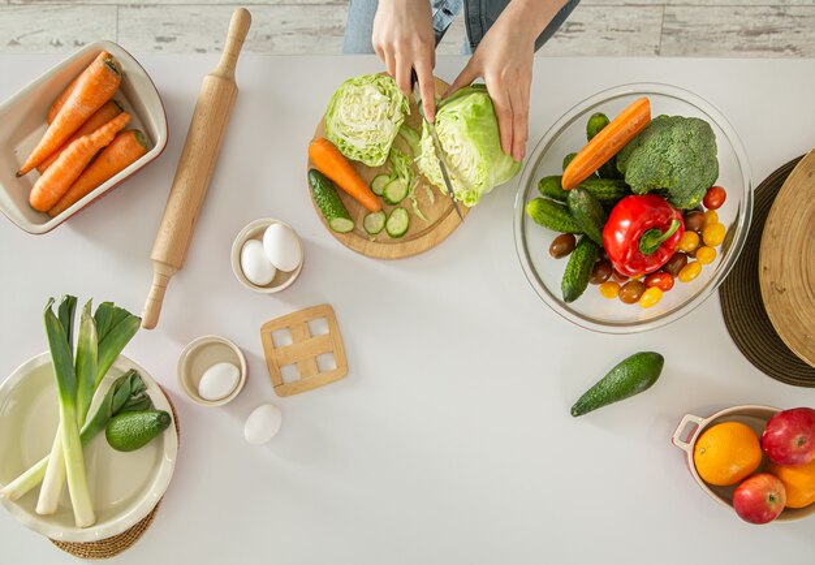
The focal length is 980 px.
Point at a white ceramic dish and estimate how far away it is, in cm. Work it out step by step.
Location: (728, 415)
Edge pixels: (691, 414), (796, 520)
Size in the image = √((796 - 691)² + (520 - 414)²) = 149 px
Real size ≈ 18.6 cm
Depth = focal length × real size / size in the image = 980 × 18.6 / 149 = 122.3 cm
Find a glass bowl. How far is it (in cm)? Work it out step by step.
Location: (574, 141)
Edge pixels: (559, 313), (704, 102)
Size in the image = √((704 - 559)² + (313 - 102)²) = 256 px
Real size ≈ 31.9 cm
Depth = focal length × real size / size in the image = 980 × 31.9 / 256 = 122.1 cm
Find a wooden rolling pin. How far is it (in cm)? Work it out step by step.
Location: (194, 169)
Edge pixels: (147, 328), (244, 11)
Size in the image = √((244 - 147)² + (328 - 11)²) = 332 px
Real size ≈ 42.3 cm
Depth = focal length × real size / size in the image = 980 × 42.3 / 332 = 124.9 cm
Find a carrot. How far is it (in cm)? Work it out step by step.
Location: (77, 108)
Edge pixels: (20, 176), (115, 60)
Size in the image = √((115 - 20)² + (176 - 60)²) = 150 px
Real size ≈ 18.5 cm
Depth = focal length × real size / size in the image = 980 × 18.5 / 150 = 120.9 cm
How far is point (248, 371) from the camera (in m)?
1.28
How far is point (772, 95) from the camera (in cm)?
124.2
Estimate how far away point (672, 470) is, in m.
1.25
